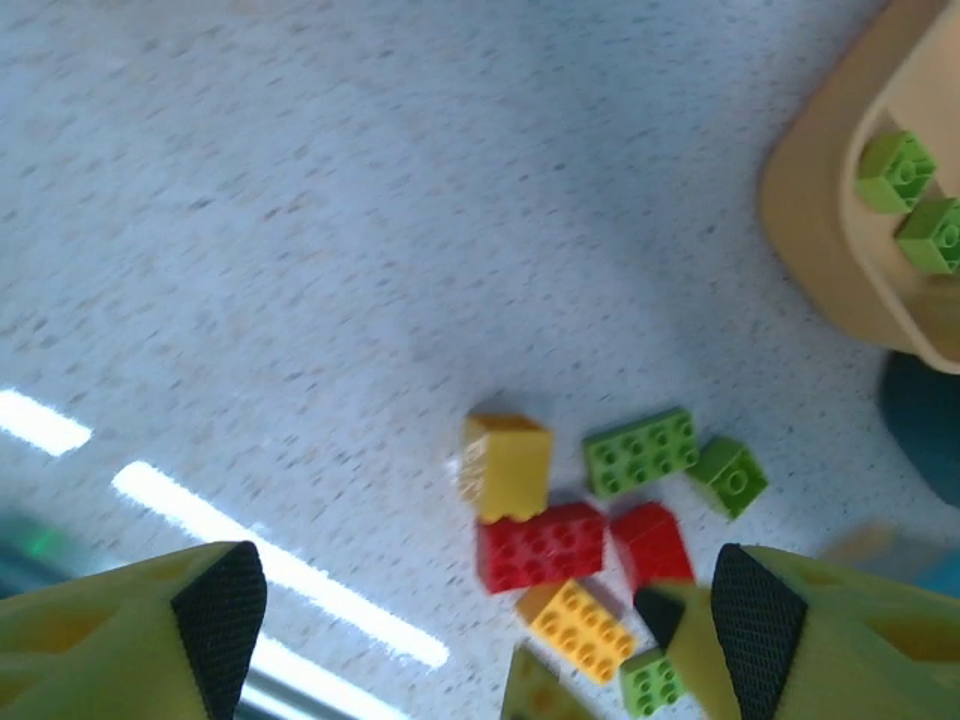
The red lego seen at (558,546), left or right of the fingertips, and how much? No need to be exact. right by 35 mm
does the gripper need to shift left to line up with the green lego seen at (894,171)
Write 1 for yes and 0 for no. 0
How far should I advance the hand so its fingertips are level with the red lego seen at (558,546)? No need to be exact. approximately 146 mm
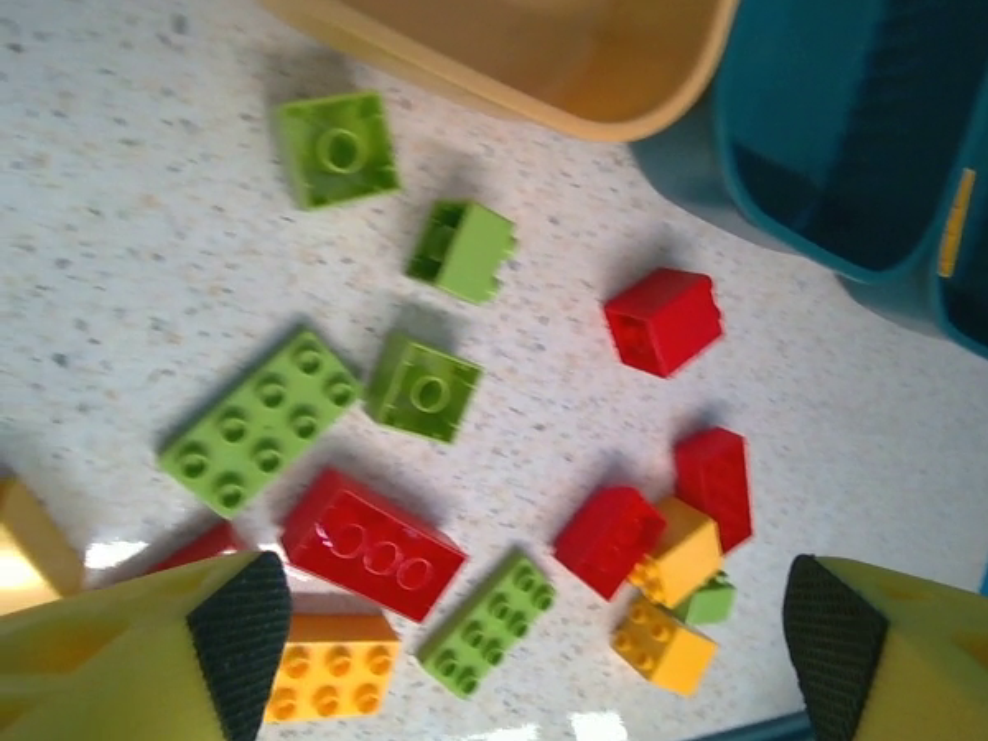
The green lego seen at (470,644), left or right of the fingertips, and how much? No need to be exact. left by 28 mm
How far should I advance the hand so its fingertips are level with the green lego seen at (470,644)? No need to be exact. approximately 122 mm
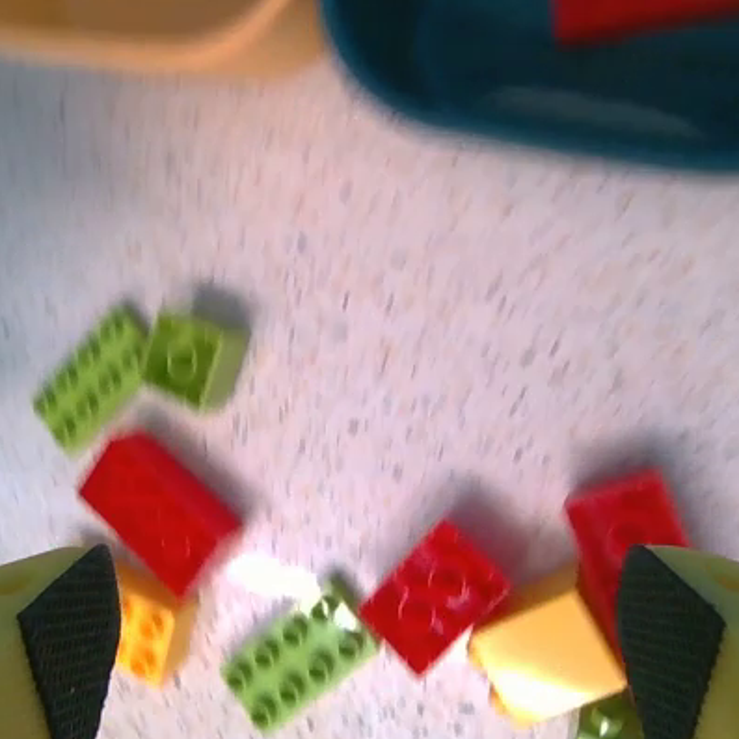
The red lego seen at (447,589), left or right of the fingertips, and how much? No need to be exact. right by 29 mm
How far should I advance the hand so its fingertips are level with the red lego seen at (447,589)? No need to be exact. approximately 112 mm
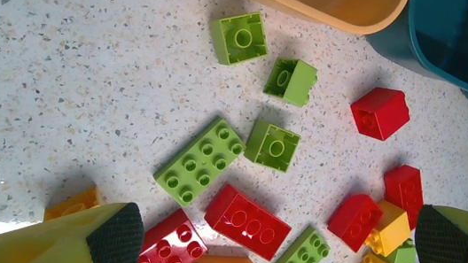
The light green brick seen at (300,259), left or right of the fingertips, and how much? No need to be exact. right by 20 mm
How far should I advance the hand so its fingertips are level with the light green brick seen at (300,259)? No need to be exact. approximately 137 mm
